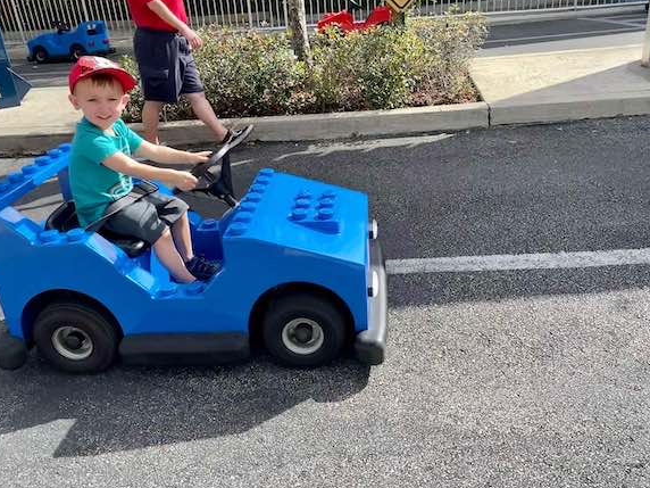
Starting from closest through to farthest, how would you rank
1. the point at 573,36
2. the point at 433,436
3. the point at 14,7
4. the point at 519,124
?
1. the point at 433,436
2. the point at 519,124
3. the point at 573,36
4. the point at 14,7

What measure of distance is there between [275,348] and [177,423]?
48 cm

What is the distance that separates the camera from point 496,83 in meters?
6.14

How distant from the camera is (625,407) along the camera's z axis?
7.65ft

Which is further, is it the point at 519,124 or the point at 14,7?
the point at 14,7

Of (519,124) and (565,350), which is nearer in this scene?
(565,350)

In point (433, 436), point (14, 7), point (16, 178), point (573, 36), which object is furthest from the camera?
point (14, 7)

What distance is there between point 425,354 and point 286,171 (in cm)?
253

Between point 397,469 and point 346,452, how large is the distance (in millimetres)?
195

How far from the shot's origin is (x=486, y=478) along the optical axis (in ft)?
6.87

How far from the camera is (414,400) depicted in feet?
8.07

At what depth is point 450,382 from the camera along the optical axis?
2537 millimetres

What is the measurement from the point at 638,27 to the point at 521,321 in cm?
1033

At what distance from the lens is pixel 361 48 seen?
5652 millimetres

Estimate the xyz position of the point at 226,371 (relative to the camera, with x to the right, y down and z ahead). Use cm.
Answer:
(-42, 54, 271)

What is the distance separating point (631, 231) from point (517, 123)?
2.13 metres

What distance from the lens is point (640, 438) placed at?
219 centimetres

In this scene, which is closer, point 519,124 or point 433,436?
point 433,436

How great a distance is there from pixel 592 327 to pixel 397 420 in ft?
3.43

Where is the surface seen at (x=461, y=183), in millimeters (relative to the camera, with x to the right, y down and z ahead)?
(953, -419, 4412)

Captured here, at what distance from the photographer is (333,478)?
2146 mm

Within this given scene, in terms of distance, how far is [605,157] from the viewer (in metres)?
4.61

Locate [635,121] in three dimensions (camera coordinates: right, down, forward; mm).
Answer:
(2595, -1025, 5285)
